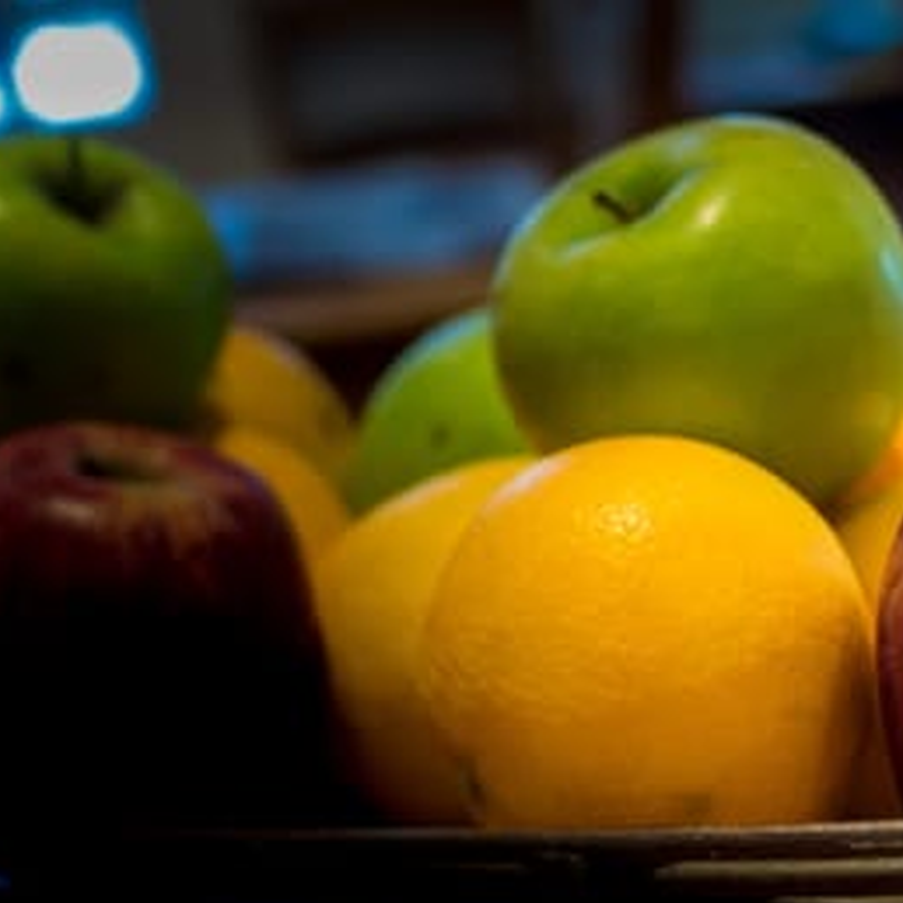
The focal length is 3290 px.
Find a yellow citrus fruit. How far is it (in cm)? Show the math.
Position in the image: (649, 645)
Edges: (425, 628), (869, 663)
Apparent span = √((869 - 425)² + (663 - 628)²) = 445 px
True span ≈ 7.1 cm
Distance = focal length × true span / apparent span = 3290 × 7.1 / 445 = 52.5 cm
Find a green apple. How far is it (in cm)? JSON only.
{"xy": [715, 302], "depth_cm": 58.1}
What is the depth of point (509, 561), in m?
0.534
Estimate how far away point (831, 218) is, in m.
0.592
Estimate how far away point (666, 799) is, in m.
0.524
